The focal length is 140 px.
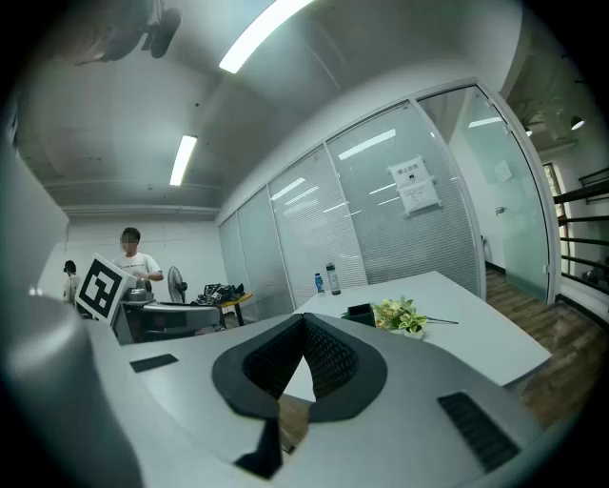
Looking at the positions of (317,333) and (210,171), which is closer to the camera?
(317,333)

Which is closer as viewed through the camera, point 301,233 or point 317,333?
point 317,333

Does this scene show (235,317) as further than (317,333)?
Yes

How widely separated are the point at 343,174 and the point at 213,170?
317.8 cm

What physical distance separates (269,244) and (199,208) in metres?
2.19

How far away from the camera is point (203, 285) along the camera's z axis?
9.389ft

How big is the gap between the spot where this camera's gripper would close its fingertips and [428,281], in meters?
1.02

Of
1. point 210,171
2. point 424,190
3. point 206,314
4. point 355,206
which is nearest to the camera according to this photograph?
point 206,314

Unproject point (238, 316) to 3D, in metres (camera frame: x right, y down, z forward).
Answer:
(-1.036, 1.179, 1.984)

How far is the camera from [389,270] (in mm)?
1232

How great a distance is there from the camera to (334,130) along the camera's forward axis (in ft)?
4.81

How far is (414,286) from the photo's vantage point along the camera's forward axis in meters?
0.75

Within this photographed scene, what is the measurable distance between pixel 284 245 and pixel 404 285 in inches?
61.20

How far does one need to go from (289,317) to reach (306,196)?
1.77 meters

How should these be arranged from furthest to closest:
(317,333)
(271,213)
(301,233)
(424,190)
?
(271,213) → (301,233) → (424,190) → (317,333)

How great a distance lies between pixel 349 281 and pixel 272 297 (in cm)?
137.6

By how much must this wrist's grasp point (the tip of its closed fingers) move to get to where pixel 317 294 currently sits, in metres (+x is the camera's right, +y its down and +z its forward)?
(0.119, 0.414, 1.103)

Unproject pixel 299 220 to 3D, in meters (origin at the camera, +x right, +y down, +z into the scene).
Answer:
(-0.069, -0.271, 1.839)

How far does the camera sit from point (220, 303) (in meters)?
1.53

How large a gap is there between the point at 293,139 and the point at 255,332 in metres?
2.35

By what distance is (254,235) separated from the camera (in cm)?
245.6

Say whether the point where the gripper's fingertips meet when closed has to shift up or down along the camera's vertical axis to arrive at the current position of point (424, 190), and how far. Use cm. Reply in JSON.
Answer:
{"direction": "up", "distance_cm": 50.3}

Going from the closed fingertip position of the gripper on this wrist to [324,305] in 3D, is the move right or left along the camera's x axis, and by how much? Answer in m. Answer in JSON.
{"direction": "right", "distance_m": 0.138}

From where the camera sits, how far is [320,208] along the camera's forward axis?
1.65 meters

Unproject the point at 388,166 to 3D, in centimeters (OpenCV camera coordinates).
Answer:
(80.8, -72.3, 117.3)

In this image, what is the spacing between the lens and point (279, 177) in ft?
6.69

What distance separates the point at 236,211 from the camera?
2.83 meters
